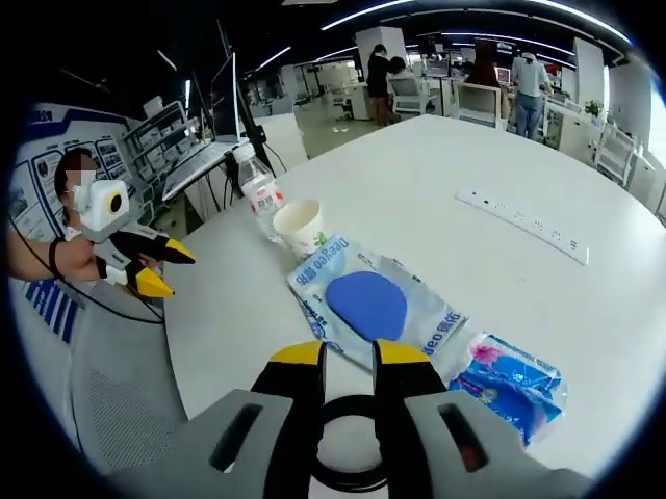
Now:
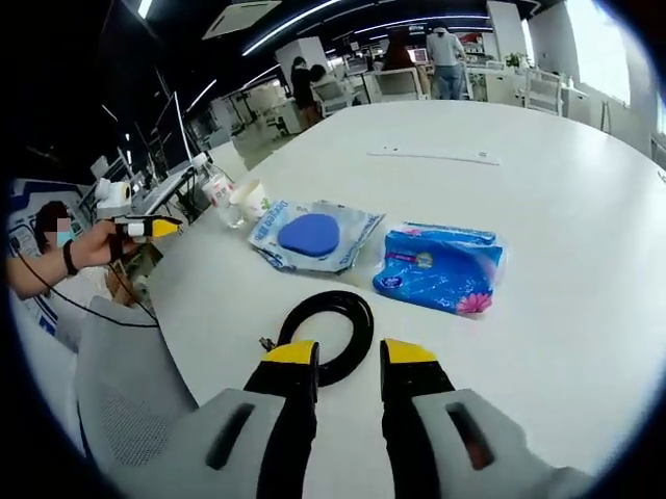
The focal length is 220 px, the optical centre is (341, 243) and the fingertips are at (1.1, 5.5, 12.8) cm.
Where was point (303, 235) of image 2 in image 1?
[359, 303]
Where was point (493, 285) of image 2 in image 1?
[537, 439]
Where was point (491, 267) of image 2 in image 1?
[542, 421]
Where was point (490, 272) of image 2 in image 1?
[539, 426]
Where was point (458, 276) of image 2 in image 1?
[512, 418]
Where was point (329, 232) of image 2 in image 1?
[393, 312]
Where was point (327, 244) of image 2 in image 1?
[387, 332]
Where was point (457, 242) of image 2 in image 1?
[527, 388]
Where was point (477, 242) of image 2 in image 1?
[542, 385]
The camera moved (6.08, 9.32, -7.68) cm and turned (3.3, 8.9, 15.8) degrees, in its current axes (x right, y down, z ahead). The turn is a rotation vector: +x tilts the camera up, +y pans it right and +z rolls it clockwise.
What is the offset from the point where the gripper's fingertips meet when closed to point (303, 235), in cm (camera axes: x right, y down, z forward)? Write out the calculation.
Same point in image 1: (359, 303)
Lens distortion: small
With the camera's turn undone = (359, 303) rotated by (-3.3, -8.9, -15.8) degrees = (343, 314)
Shift in y = 314 - 235 = 79 px
Pixels from centre = 314 - 243 = 71 px
Depth = (focal length * move down - pixels from centre * move ahead) / shift = (220 * 9.32 - 71 * (-7.68)) / 79 = (2050.4 - (-545.28)) / 79 = 2595.68 / 79 = 32.9 cm
Right of the camera ~ -5.8 cm
Down from the camera ~ -1.3 cm
Offset = (right, down, depth) - fingertips = (-5.8, -1.3, 32.9) - (1.1, 5.5, 12.8) = (-6.9, -6.8, 20.1) cm
If I closed now, would that point be between the fingertips? no
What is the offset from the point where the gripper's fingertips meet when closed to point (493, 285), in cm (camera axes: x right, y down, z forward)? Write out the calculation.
Same point in image 1: (537, 439)
Lens distortion: too large to triangulate
Estimated depth ~ 17.2 cm
Right of the camera ~ 14.6 cm
Down from the camera ~ 4.0 cm
Offset = (right, down, depth) - fingertips = (14.6, 4.0, 17.2) - (1.1, 5.5, 12.8) = (13.5, -1.5, 4.4) cm
If I closed now, would that point be between the fingertips? no
